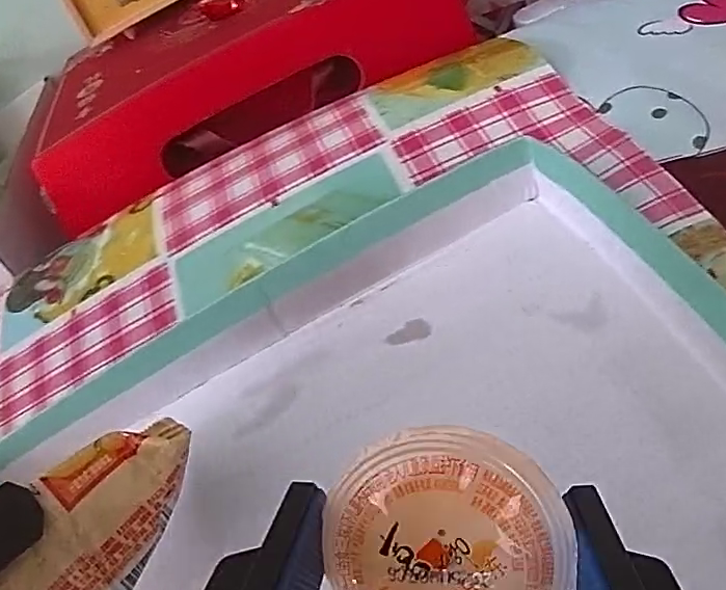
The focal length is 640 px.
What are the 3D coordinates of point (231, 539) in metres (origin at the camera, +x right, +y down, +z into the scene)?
(-0.047, 0.083, 0.206)

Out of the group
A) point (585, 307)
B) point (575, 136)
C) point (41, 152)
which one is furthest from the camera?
point (41, 152)

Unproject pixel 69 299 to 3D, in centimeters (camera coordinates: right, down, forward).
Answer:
(-16.3, 0.1, 32.8)

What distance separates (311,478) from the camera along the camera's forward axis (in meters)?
0.211

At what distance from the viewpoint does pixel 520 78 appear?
0.308 metres

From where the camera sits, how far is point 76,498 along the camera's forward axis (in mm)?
171

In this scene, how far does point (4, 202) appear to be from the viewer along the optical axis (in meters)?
0.426

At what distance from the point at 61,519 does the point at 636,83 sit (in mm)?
302

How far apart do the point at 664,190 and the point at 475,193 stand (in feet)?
0.252

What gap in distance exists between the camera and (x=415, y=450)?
4.24 inches

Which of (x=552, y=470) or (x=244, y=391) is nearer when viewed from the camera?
(x=552, y=470)

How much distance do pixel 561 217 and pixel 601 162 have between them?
0.147ft

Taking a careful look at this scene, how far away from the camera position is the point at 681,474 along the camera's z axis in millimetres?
162

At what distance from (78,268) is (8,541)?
0.224 m

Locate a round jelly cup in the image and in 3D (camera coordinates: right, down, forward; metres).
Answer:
[448, 551], at (0.014, 0.045, 0.106)

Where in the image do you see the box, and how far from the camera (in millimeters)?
(563, 326), 212 millimeters

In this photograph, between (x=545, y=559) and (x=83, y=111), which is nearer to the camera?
(x=545, y=559)

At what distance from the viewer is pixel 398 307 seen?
0.246 metres

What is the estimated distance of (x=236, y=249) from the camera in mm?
302
